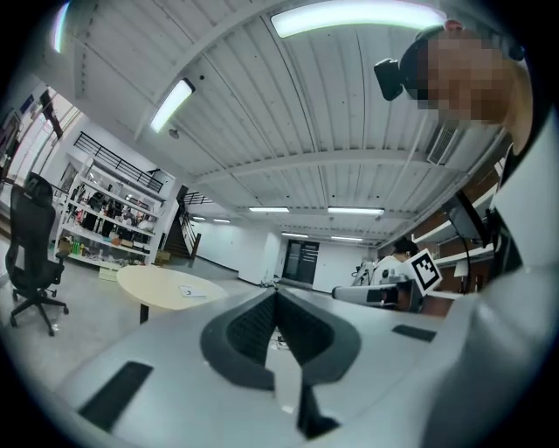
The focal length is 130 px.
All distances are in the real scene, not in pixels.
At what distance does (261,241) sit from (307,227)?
211.4 cm

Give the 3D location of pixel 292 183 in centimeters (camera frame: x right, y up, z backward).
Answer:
(34.8, 91.9, -287.8)

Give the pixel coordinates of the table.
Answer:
[156, 285]

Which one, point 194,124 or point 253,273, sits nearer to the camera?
point 194,124

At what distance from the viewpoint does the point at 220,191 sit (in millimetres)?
4043

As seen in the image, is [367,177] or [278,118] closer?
[278,118]

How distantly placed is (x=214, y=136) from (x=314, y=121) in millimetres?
1655

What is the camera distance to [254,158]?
235.3cm

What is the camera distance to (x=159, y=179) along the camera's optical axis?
6505mm

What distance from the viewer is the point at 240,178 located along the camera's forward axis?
3110 mm

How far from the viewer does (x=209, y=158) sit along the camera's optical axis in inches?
100.20

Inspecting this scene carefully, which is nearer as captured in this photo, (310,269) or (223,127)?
(223,127)

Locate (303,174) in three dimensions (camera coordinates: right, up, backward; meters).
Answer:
(0.536, 0.991, -2.512)

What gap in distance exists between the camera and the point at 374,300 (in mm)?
163

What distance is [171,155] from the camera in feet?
8.255

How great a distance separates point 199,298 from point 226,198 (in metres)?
4.139

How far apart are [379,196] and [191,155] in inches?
169.52

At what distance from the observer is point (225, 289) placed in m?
3.741
